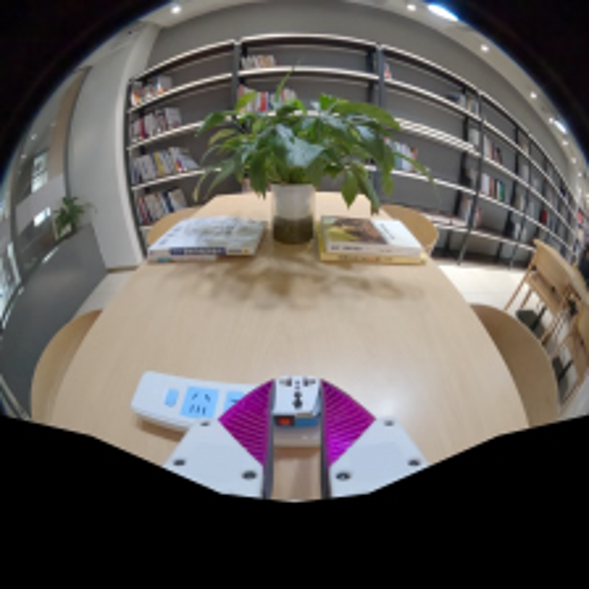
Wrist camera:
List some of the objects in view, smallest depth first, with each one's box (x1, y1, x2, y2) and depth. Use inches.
1. white power strip: [131, 371, 321, 447]; 6.9 in
2. green potted plant: [195, 92, 431, 245]; 10.8 in
3. book: [321, 216, 423, 258]; 17.9 in
4. book: [147, 216, 266, 263]; 18.6 in
5. wooden chair: [147, 208, 197, 245]; 29.4 in
6. wooden chair: [381, 205, 439, 255]; 31.8 in

